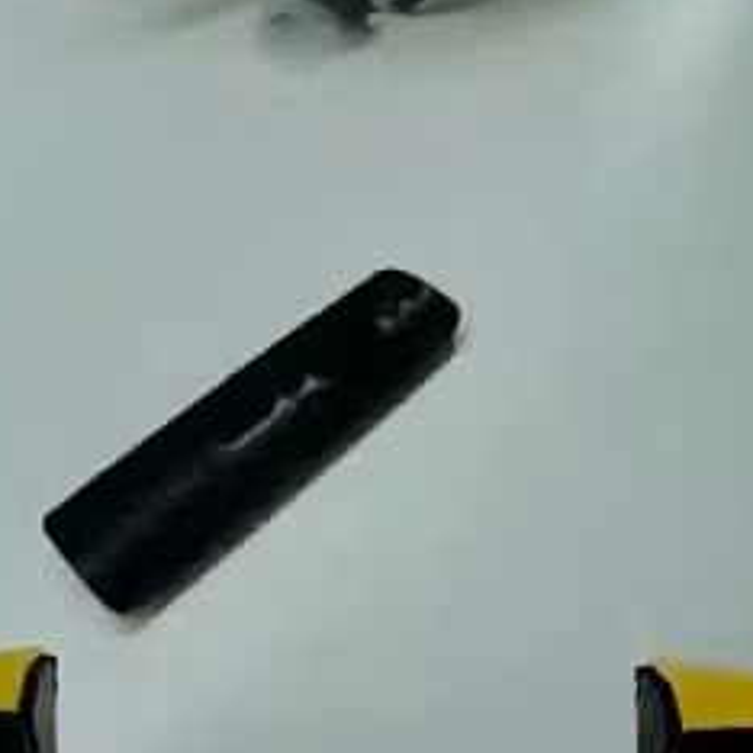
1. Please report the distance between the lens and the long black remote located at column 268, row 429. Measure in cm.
~19.5 cm.
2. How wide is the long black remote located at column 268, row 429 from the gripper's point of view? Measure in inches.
~1.5 in.
